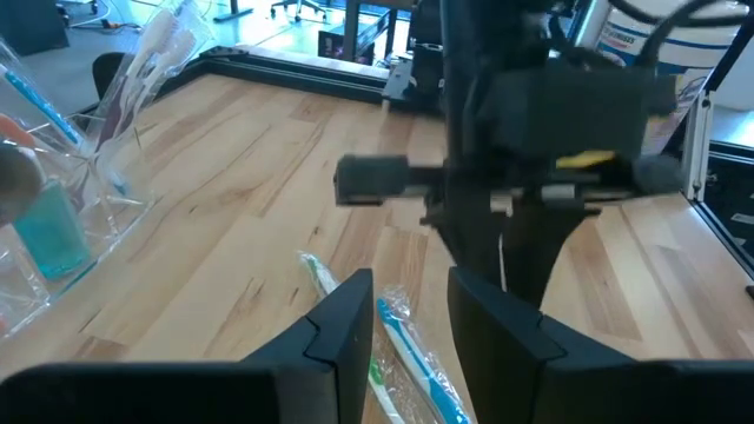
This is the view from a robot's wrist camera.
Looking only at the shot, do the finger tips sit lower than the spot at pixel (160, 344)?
No.
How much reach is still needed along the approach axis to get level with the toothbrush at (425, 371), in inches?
Around 4.1 in to go.
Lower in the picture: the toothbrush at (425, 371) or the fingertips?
The toothbrush at (425, 371) is lower in the picture.
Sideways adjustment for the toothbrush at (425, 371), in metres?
It comes to 0.020 m to the right.
